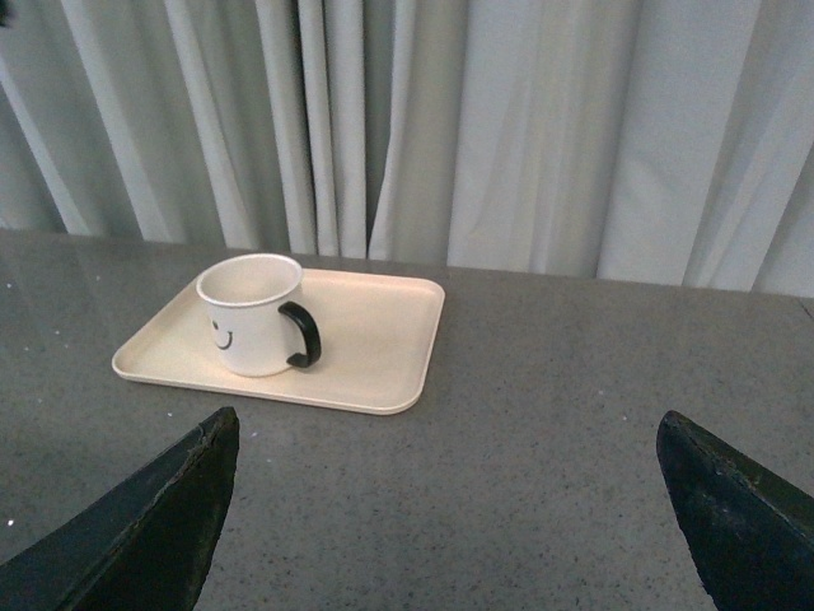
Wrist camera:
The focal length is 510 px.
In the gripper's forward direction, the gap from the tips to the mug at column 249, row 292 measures 14.5in.
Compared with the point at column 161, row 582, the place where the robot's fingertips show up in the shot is higher.
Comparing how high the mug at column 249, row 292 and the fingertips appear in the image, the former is higher.
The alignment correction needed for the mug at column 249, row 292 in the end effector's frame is 6.5in left and 6.5in down.
